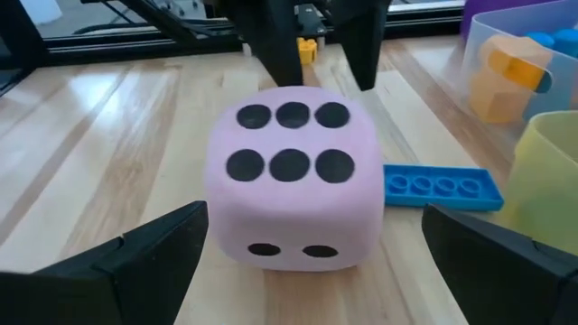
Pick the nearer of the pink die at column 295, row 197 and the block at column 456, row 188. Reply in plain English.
Pretty sure it's the pink die.

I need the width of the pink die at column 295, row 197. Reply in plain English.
Just about 7.6 cm.

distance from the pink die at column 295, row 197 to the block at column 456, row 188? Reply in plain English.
Just about 14.7 cm.

